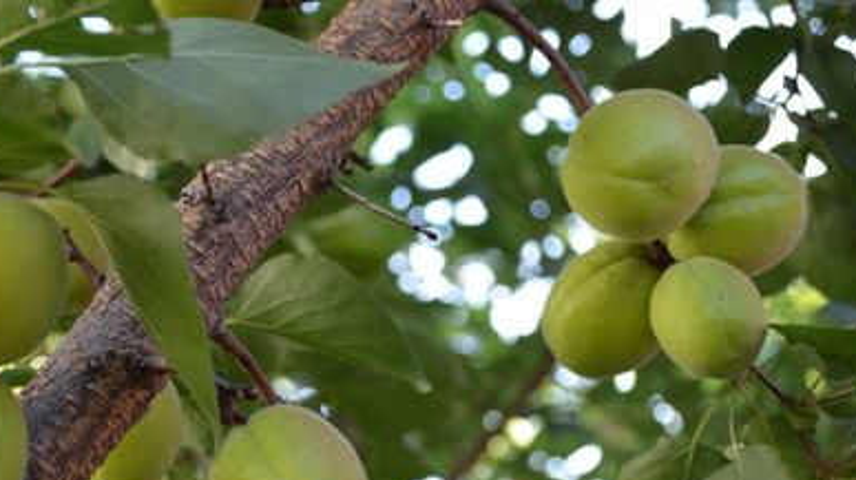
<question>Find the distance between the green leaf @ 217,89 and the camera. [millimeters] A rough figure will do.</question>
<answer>459</answer>
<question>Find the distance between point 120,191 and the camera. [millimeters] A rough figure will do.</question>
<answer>466</answer>
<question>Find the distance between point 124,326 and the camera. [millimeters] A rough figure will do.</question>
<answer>508</answer>
